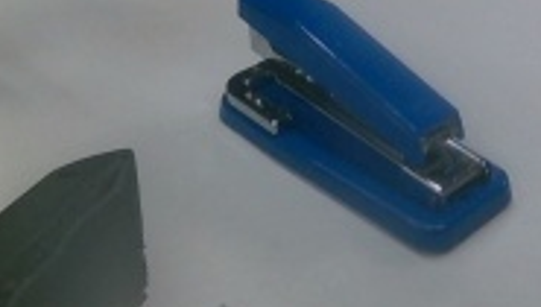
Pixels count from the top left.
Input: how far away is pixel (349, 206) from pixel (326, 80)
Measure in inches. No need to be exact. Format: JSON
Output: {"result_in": 2}
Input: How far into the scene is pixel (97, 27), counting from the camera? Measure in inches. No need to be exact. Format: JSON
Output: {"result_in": 15}
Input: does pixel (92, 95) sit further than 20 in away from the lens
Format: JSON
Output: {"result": false}
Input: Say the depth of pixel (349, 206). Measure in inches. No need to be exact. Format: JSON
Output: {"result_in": 9}
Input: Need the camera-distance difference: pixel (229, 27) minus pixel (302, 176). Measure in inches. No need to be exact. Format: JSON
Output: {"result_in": 5}
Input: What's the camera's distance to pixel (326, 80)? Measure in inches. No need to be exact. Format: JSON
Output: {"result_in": 10}
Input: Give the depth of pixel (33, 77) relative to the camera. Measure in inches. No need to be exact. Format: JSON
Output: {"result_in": 14}
